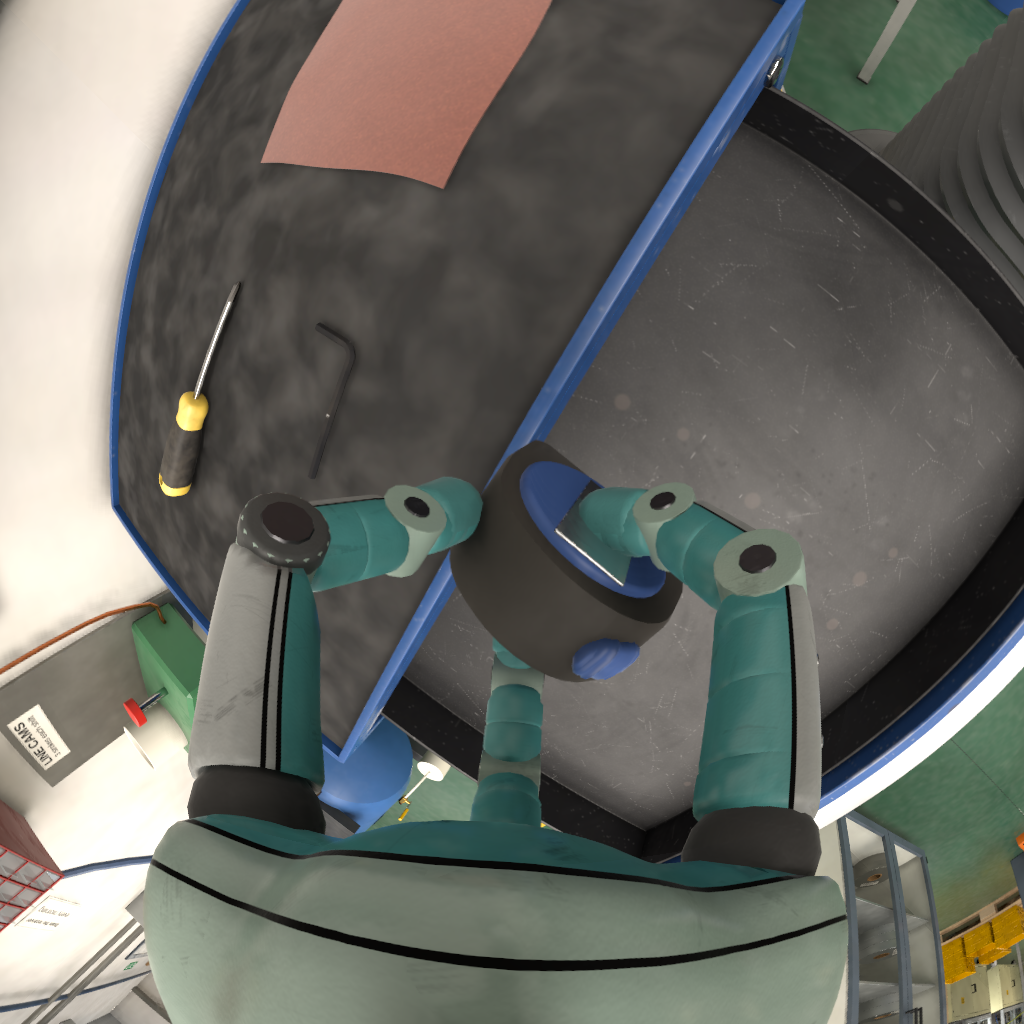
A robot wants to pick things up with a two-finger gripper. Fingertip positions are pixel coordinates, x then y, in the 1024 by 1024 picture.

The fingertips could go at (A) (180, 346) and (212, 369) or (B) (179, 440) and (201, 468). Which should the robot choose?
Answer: B

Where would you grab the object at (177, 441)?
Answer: [[192, 380], [216, 409]]

